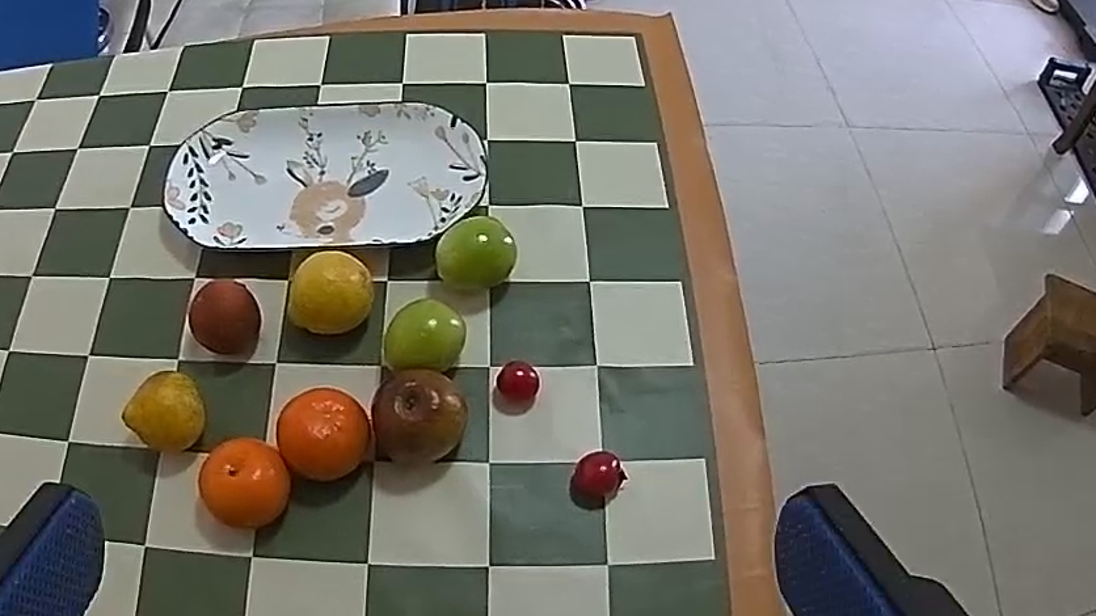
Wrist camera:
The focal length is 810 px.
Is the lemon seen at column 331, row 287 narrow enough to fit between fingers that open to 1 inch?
no
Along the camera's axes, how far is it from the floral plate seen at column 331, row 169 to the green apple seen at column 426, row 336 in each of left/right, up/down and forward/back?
3.4 inches right, 5.1 inches down, 5.4 inches back
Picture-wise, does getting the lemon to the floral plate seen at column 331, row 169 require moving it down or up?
up
